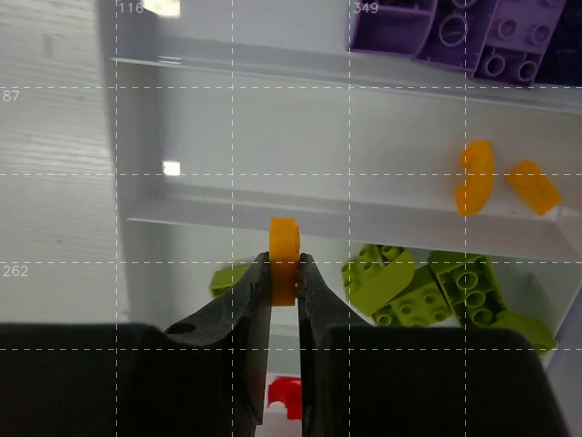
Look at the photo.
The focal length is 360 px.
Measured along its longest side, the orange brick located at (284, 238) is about 33 millimeters.
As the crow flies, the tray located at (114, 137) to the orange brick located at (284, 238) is 104 millimeters.
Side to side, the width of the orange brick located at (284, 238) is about 11 millimeters.
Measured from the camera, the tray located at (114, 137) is 172 millimeters away.
